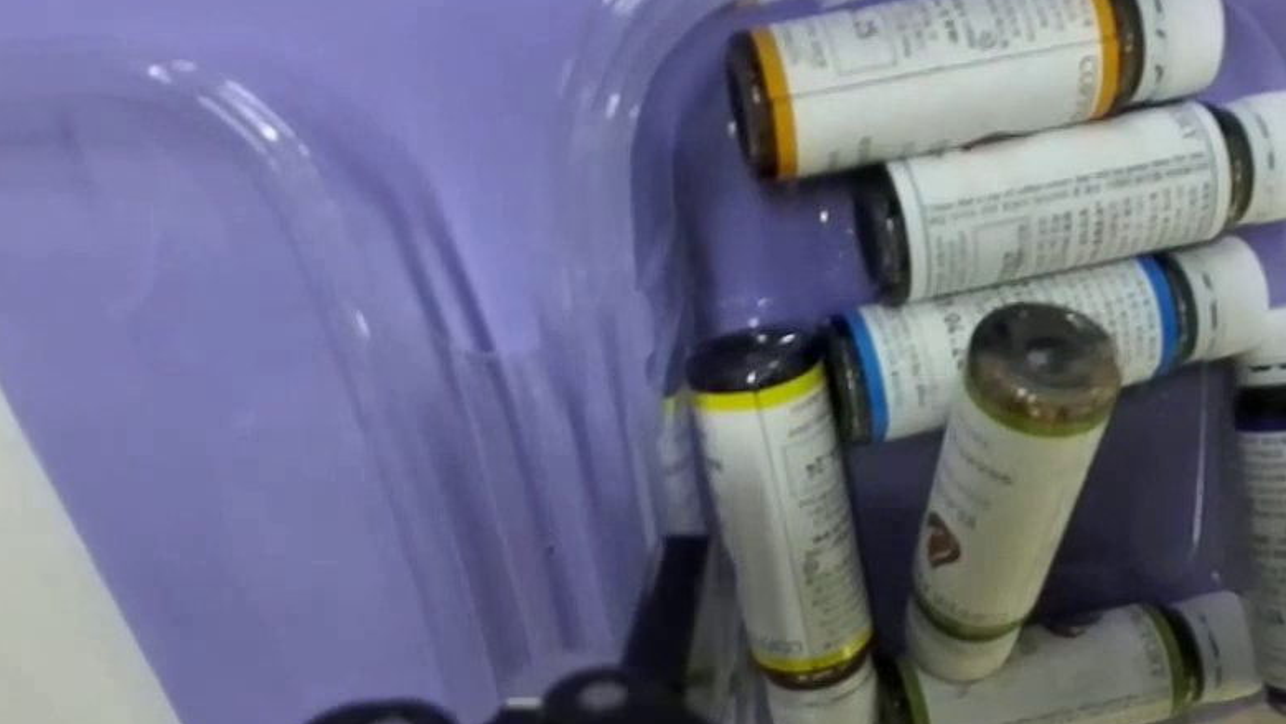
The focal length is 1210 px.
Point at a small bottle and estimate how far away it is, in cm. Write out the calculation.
Location: (904, 76)
Opposite edges: (733, 111), (1221, 14)
Span in the image = sqrt((1221 - 733)**2 + (111 - 14)**2) = 498 px
Actual span ~ 8.0 cm
Distance = focal length * actual span / span in the image = 1210 * 8.0 / 498 = 19.4 cm
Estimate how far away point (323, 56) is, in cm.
19.1
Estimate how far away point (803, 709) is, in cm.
23.1
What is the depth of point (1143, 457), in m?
0.248
